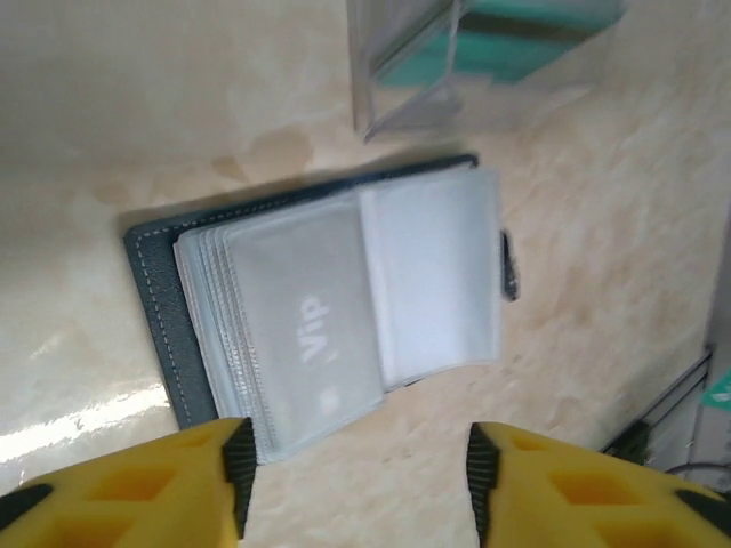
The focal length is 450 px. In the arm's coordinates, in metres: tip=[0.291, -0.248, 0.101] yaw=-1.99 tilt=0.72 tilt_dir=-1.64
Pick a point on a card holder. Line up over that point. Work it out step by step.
Card holder: pixel (160, 297)
Going straight down, the gripper lands at: (218, 340)
Gap right in the picture ≈ -0.016 m
Gap up in the picture ≈ 0.017 m
Picture right, in the arm's axes = (cos(yaw), sin(yaw)) = (cos(-1.99), sin(-1.99)) = (-0.407, -0.913)
Picture up, in the arm's axes = (-sin(yaw), cos(yaw)) = (0.913, -0.407)
Move = gap right × picture right + gap up × picture up = -0.016 × (-0.407, -0.913) + 0.017 × (0.913, -0.407) = (0.022, 0.008) m
Target = tip + move = (0.291, -0.248) + (0.022, 0.008) = (0.313, -0.240) m
Length of the move = √(0.022² + 0.008²) = 0.023 m
Lined up to begin with (within 0.02 m)? 0.023 ≥ 0.02, so no
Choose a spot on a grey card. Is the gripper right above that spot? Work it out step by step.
Grey card: pixel (308, 331)
Going straight down, the gripper lands at: (218, 340)
Gap right in the picture ≈ 0.034 m
Gap up in the picture ≈ -0.003 m
Picture right, in the arm's axes = (cos(yaw), sin(yaw)) = (cos(-1.99), sin(-1.99)) = (-0.407, -0.913)
Picture up, in the arm's axes = (-sin(yaw), cos(yaw)) = (0.913, -0.407)
Move = gap right × picture right + gap up × picture up = 0.034 × (-0.407, -0.913) + (-0.003) × (0.913, -0.407) = (-0.017, -0.030) m
Target = tip + move = (0.291, -0.248) + (-0.017, -0.030) = (0.274, -0.278) m
Length of the move = √((-0.017)² + (-0.030)²) = 0.034 m
Lined up (within 0.02 m)? 0.034 ≥ 0.02, so no
